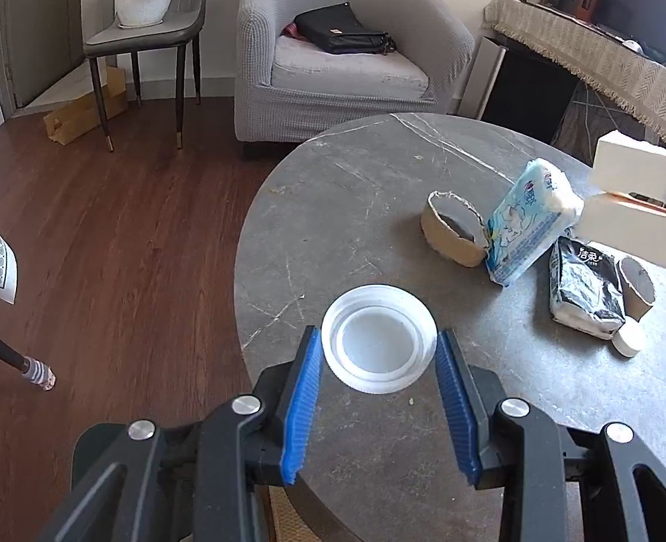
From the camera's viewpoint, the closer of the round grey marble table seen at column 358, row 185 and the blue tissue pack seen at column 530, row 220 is the blue tissue pack.
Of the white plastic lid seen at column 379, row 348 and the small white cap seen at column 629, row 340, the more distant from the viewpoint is the small white cap.
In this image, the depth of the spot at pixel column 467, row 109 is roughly 151.5 centimetres.
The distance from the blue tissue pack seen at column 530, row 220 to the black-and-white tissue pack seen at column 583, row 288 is 6.9 centimetres.
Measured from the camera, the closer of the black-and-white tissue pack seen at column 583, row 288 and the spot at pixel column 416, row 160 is the black-and-white tissue pack seen at column 583, row 288.
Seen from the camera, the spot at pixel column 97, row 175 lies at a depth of 104.1 centimetres.
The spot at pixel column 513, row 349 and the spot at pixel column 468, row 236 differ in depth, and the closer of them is the spot at pixel column 513, row 349.
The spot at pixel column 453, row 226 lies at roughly 24.0 centimetres from the camera.
